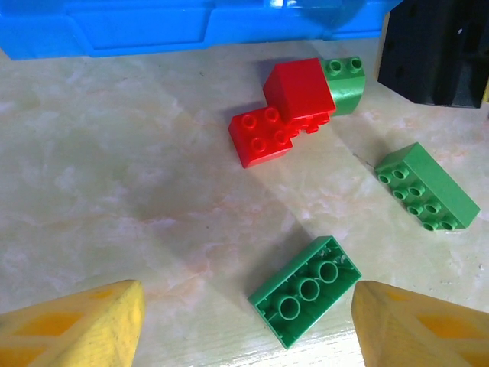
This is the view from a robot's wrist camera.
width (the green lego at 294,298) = 3.4 centimeters.
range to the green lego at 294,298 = 17.6 centimeters.
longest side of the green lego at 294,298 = 6.3 centimeters.
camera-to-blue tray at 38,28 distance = 15.1 centimeters.
